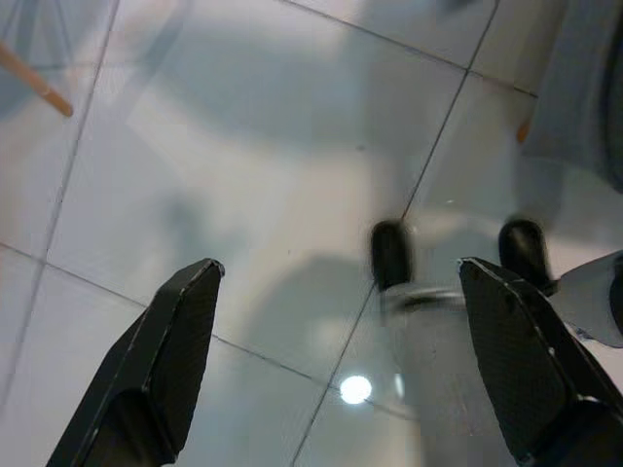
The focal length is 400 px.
range to pixel <380, 35>: 0.64 m
range to pixel <205, 209>: 0.69 m
range to pixel <439, 120>: 0.63 m
range to pixel <535, 353>: 0.08 m
range to pixel <74, 127>: 0.72 m
range to pixel <474, 269>: 0.11 m
pixel <12, 125> depth (from camera): 0.73 m
